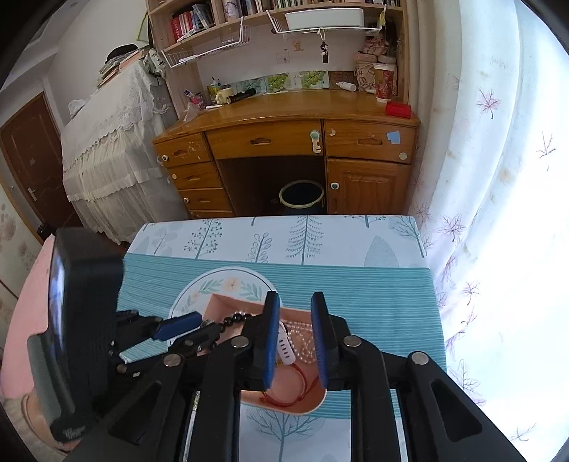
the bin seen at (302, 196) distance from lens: 46.9 inches
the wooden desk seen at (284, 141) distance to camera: 31.7 inches
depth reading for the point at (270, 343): 3.1 inches
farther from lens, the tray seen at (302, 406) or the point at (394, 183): the point at (394, 183)
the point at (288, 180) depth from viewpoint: 49.6 inches
